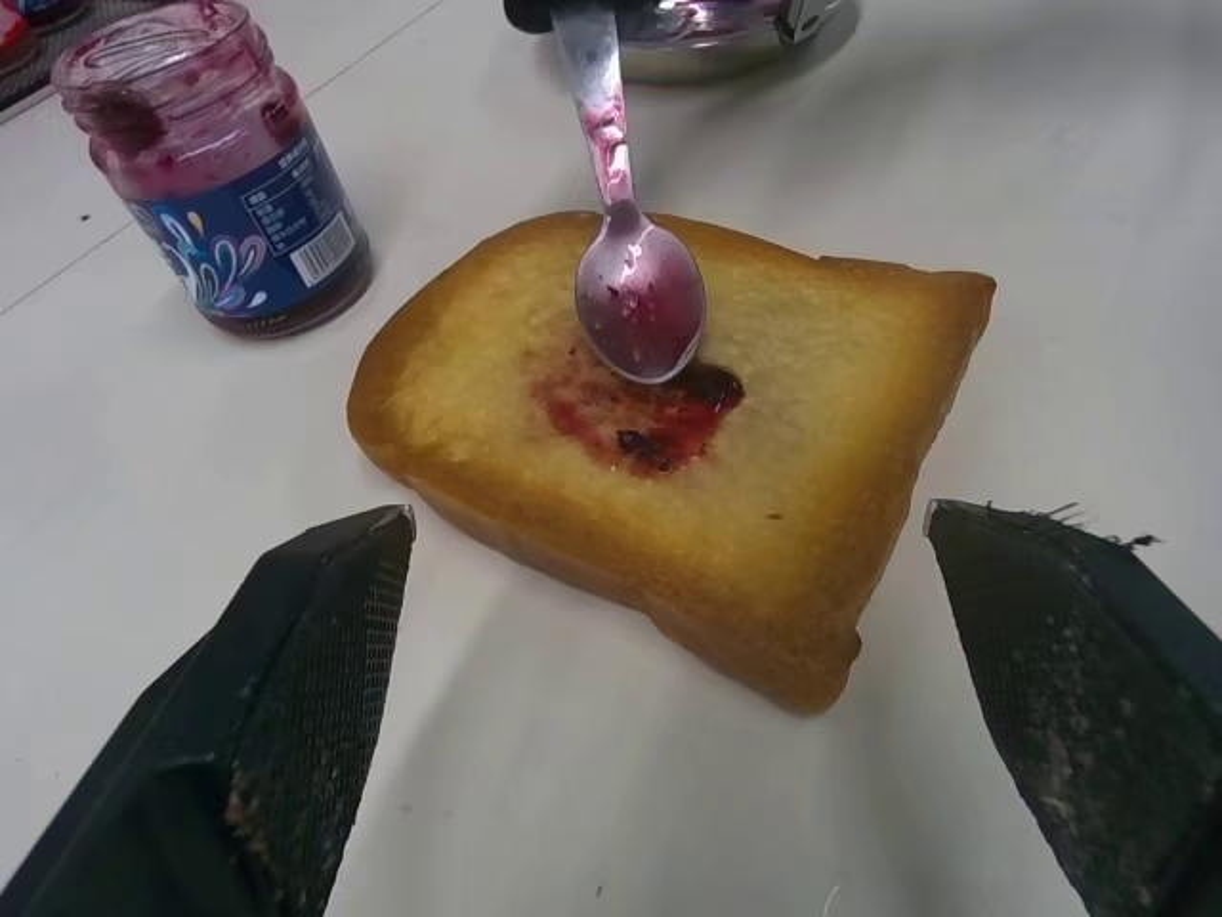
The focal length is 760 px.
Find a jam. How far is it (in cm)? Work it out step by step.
Position in the image: (638, 428)
Endpoints: (537, 401), (721, 425)
Apparent size = √((721 − 537)² + (425 − 401)²) = 186 px
Physical size ≈ 4.2 cm
Distance from the camera = focal length × physical size / apparent size = 760 × 4.2 / 186 = 17.2 cm
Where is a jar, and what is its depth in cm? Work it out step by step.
Position in the image: (205, 142)
Endpoints: (134, 217), (311, 122)
Apparent size = √((311 − 134)² + (217 − 122)²) = 201 px
Physical size ≈ 5.3 cm
Distance from the camera = focal length × physical size / apparent size = 760 × 5.3 / 201 = 20.0 cm
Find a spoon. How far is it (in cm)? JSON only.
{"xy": [642, 306], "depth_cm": 15.9}
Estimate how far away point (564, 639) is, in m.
0.15
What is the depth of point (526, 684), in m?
0.15
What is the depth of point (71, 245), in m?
0.29
